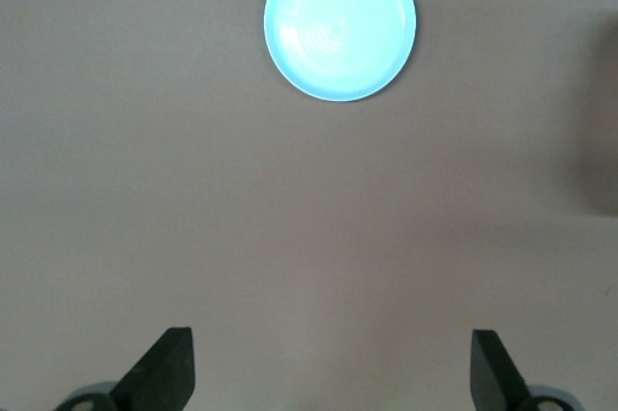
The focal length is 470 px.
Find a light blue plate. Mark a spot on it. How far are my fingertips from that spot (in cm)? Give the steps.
Where the fingertips would meet: pixel (331, 356), depth ≈ 16.4 cm
Light blue plate: pixel (340, 21), depth ≈ 58.4 cm
Ahead = object depth - fingertip depth = 58.4 - 16.4 = 42.0 cm
Right of the fingertips ≈ -1.6 cm
Down from the fingertips ≈ -25.7 cm
Distance = √(ahead² + right² + down²) = √(42.0² + (-1.6)² + (-25.7)²) = 49.3 cm
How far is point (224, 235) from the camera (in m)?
0.66
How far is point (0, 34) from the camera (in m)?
0.62
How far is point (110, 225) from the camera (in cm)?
66.2
